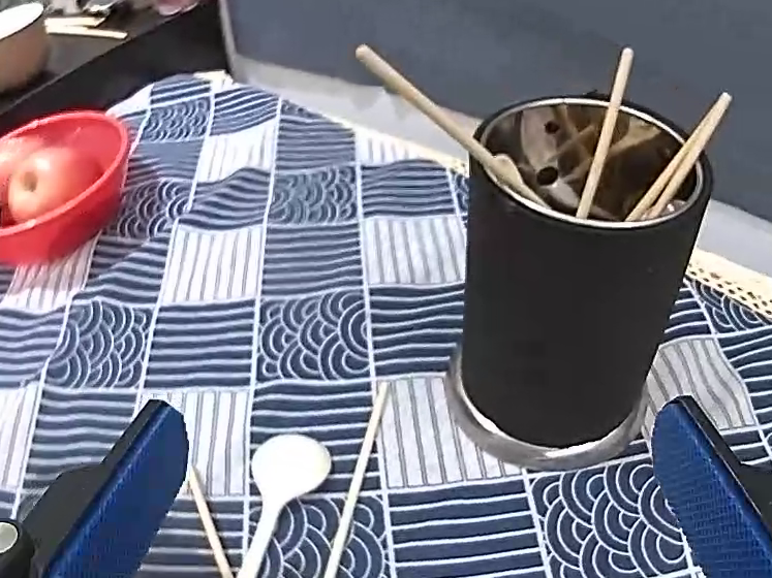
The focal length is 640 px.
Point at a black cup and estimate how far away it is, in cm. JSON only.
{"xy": [570, 299], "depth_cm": 25.0}
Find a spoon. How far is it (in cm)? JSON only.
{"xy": [289, 468], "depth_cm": 31.7}
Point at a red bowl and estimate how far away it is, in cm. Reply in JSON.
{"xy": [78, 221], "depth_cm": 43.5}
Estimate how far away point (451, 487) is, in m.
0.315
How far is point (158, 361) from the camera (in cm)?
38.2
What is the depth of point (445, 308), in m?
0.413
